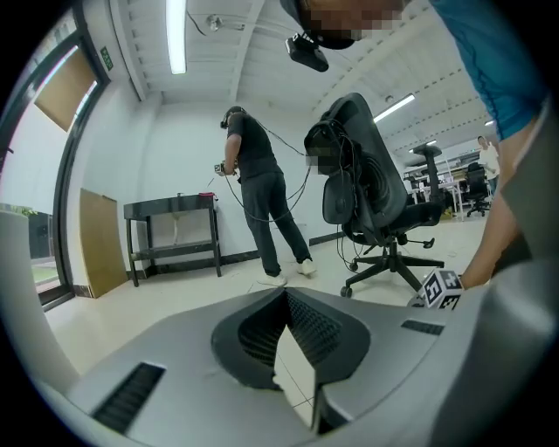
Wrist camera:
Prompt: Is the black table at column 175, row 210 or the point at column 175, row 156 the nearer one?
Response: The black table at column 175, row 210.

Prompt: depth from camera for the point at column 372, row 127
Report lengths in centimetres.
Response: 42.0 centimetres.

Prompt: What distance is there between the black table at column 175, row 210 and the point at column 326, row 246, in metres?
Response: 1.976 metres.

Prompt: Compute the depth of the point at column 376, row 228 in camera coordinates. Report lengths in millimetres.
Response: 473 millimetres.

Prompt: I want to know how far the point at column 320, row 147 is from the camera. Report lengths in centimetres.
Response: 62.2 centimetres.

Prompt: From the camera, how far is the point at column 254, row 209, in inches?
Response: 34.7 inches.

